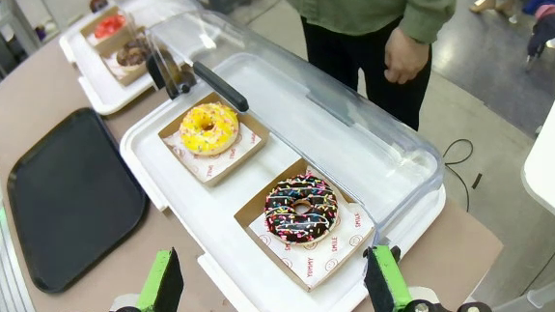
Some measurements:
Q1. Which side edge of the image does the multicoloured-sprinkle donut at (307, 190) fail to be nearer to than the yellow donut at (210, 126), right or left?
A1. Left.

Q2. Which has less clearance from the photo's bottom edge, the yellow donut at (210, 126) or the multicoloured-sprinkle donut at (307, 190)?
A2. The multicoloured-sprinkle donut.

Q3. Is it false or true that the yellow donut at (210, 126) lies on the side of the multicoloured-sprinkle donut at (307, 190) opposite the left?
A3. False.

